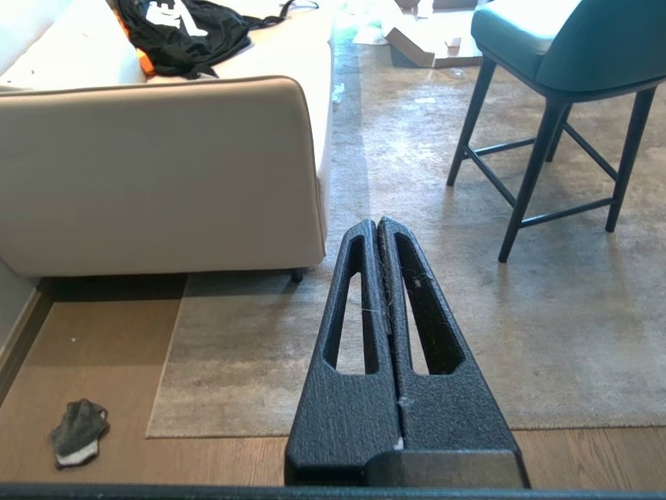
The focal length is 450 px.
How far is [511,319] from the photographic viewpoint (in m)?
1.205

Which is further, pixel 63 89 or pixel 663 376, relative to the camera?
pixel 663 376

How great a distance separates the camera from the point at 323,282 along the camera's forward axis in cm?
131.5

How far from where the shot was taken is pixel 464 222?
144.4 centimetres

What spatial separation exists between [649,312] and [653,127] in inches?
35.46

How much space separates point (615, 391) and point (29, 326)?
1.555 meters

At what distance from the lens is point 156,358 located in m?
1.209

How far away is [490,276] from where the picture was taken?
4.273 feet

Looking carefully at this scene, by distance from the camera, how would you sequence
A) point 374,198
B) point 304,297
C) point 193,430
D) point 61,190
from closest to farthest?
point 61,190 < point 193,430 < point 304,297 < point 374,198

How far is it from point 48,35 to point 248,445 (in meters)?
1.073

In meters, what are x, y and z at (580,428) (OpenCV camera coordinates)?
(0.573, 0.414, 1.018)

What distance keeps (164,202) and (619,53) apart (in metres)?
1.009

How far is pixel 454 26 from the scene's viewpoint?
2340 millimetres

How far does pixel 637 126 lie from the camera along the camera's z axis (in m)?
1.152

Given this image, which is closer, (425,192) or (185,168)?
(185,168)

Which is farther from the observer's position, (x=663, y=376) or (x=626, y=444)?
(x=663, y=376)

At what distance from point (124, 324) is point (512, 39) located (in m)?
1.257

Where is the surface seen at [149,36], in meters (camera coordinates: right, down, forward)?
(-0.545, -0.633, 1.340)

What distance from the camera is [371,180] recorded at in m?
1.603

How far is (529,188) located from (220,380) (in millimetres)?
952

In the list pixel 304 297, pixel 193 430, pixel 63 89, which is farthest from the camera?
pixel 304 297

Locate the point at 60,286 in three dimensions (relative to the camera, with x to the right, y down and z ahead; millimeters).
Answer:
(-842, 113, 1391)

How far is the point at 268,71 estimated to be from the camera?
1329 mm
